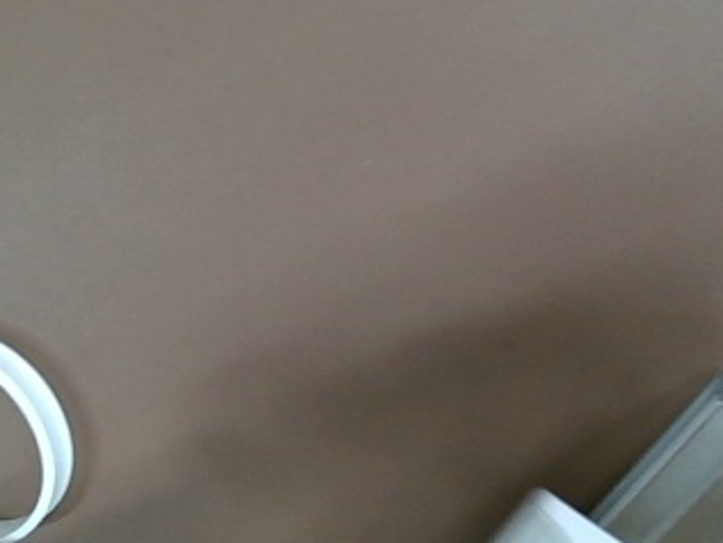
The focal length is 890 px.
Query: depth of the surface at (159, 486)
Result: ~603 mm
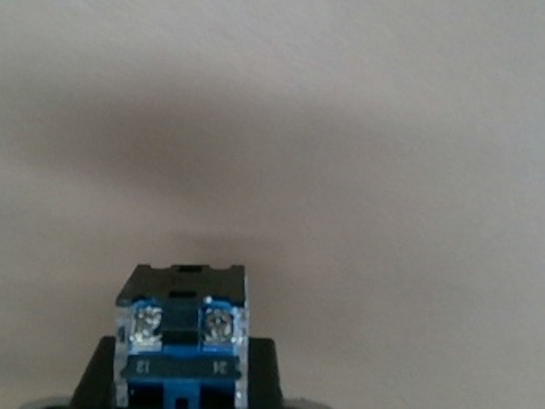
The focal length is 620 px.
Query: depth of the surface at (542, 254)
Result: ~253 mm
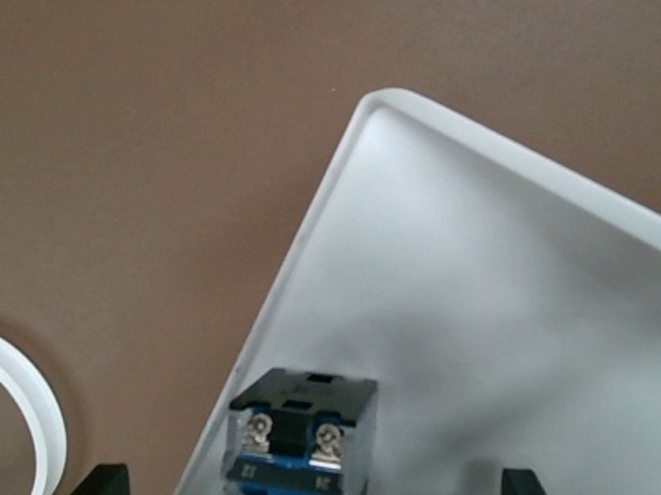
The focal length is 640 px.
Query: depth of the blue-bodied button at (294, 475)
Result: ~141 mm
